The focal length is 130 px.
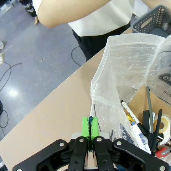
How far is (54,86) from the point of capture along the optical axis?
1.497 m

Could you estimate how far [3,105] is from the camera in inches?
61.66

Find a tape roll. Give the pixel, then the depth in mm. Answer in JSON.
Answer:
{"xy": [163, 125], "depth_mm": 351}

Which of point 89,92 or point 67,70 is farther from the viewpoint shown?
point 67,70

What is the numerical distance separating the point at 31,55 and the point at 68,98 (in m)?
1.582

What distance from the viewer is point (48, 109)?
44.8cm

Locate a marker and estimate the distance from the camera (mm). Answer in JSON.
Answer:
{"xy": [130, 114], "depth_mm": 364}

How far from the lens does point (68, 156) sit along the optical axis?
0.335 feet

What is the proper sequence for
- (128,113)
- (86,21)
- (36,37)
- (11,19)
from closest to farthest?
(128,113), (86,21), (36,37), (11,19)

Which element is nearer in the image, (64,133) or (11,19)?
(64,133)

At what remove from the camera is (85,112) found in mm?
419

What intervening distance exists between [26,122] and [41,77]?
120.5 centimetres

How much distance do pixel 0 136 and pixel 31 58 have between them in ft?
3.933

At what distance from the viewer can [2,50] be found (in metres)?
1.992

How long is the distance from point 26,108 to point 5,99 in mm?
436

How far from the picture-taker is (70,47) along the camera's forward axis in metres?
1.652

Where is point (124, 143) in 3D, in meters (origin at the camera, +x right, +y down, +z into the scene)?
(0.033, 0.051, 0.101)

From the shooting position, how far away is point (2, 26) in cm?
236.3

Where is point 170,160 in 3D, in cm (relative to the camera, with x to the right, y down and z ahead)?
(27.7, 24.7, 30.6)
